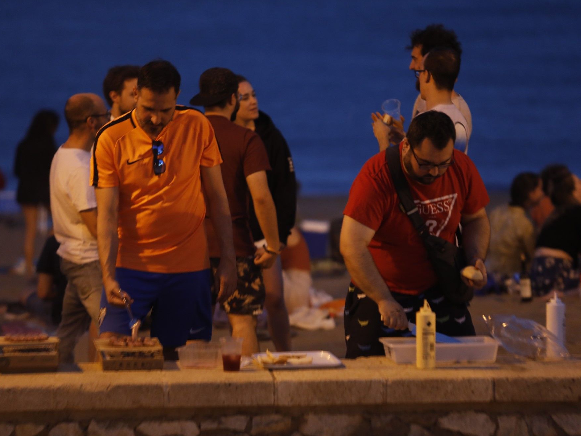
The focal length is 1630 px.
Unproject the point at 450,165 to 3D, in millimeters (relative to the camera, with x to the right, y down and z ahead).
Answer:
(718, -237, 7343)

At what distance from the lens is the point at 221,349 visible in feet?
22.1

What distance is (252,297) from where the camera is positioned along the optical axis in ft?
30.2

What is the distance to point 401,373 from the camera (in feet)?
21.5

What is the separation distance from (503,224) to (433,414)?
35.1 feet

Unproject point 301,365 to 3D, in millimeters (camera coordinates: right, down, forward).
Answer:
(46, 602, 6700)

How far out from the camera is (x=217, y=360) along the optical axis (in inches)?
266

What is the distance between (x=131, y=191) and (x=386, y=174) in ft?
3.78

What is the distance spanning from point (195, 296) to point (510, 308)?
27.4 feet

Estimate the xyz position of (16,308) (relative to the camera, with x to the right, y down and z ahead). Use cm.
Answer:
(-256, 84, 1526)

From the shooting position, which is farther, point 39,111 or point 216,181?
point 39,111

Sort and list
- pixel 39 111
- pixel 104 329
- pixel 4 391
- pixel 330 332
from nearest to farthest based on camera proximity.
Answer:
1. pixel 4 391
2. pixel 104 329
3. pixel 330 332
4. pixel 39 111

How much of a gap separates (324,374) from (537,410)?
2.87 feet

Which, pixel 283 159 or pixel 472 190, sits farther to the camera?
pixel 283 159

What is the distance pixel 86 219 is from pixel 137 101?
56.7 inches

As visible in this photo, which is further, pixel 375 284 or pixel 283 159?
pixel 283 159

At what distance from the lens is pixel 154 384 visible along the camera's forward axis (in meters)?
6.21

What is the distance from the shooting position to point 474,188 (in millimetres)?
7750

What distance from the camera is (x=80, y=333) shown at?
30.9ft

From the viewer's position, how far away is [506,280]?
17026mm

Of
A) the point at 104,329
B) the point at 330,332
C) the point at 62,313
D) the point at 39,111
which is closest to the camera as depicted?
the point at 104,329

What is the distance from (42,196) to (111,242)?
12.2 meters

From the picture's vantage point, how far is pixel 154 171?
7.30 metres
